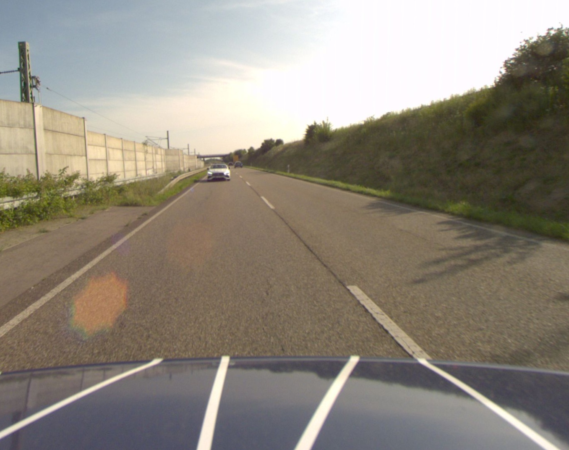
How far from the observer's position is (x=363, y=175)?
78.5ft

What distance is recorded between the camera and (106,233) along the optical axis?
8729 mm

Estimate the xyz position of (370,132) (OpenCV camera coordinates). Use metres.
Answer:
(7.11, -8.09, 33.44)

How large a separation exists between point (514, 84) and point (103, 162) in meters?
25.4

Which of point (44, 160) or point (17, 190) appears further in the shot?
point (44, 160)

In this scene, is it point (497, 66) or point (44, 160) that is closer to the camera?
point (44, 160)

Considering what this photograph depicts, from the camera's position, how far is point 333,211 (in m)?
11.2

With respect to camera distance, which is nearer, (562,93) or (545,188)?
(545,188)

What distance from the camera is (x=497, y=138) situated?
15.6 metres

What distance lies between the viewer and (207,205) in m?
14.4

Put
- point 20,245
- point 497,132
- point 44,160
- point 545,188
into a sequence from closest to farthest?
1. point 20,245
2. point 545,188
3. point 44,160
4. point 497,132

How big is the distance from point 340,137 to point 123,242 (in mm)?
35904

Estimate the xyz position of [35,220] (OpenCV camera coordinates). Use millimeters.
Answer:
(-6917, -95, 9760)

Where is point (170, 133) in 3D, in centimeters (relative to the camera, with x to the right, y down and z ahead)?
(-2045, -1617, 6367)

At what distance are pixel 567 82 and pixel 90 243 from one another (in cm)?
1720

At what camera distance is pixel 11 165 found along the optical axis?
1245 centimetres

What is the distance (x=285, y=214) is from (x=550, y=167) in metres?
7.72

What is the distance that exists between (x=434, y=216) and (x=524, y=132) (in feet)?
24.9

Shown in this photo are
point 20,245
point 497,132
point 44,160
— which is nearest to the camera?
point 20,245

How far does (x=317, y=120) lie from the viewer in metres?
54.8

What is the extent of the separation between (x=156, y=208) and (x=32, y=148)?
18.1 feet

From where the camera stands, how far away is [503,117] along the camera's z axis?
1581 cm

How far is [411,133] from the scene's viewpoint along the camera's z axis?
2513 cm
